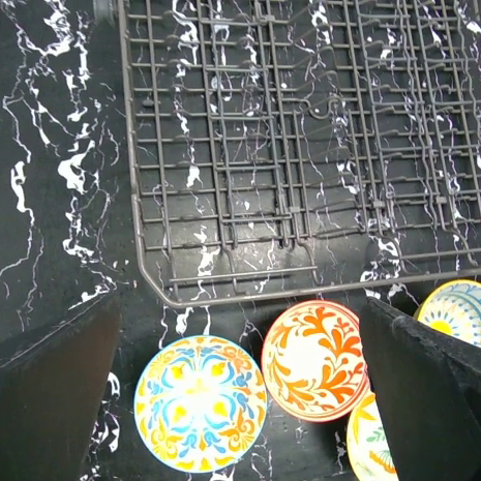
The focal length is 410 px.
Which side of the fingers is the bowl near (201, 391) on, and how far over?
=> Around 41 mm left.
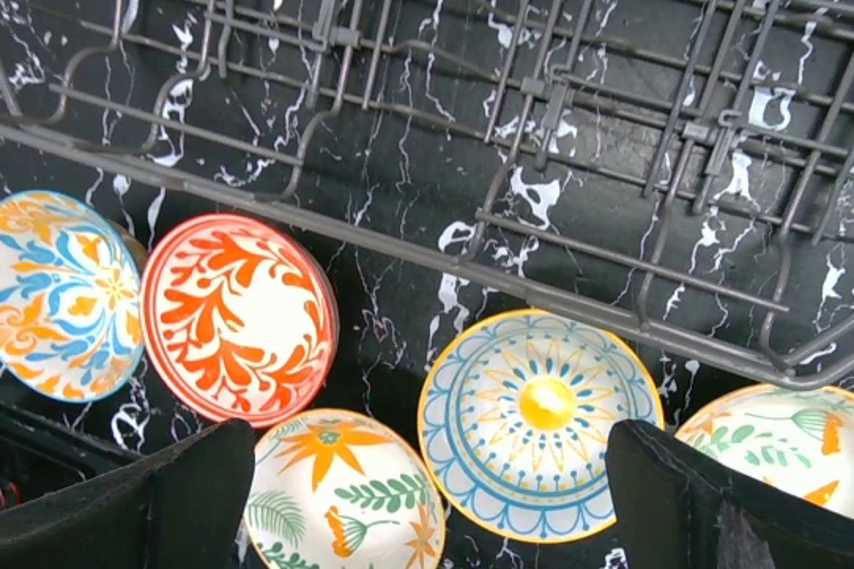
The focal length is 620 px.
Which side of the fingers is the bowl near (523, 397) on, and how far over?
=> Around 44 mm right.
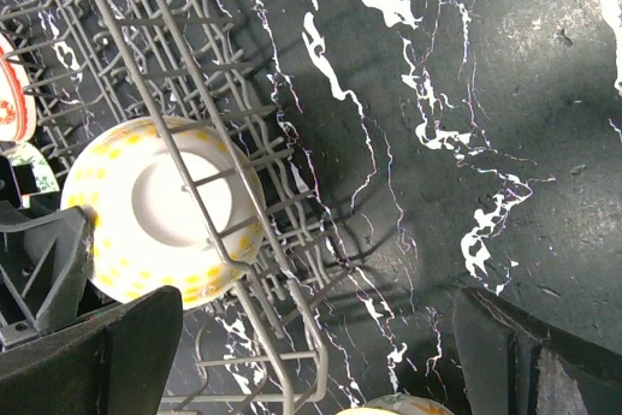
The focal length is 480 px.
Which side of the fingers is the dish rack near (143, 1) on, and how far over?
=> Around 129 mm left.
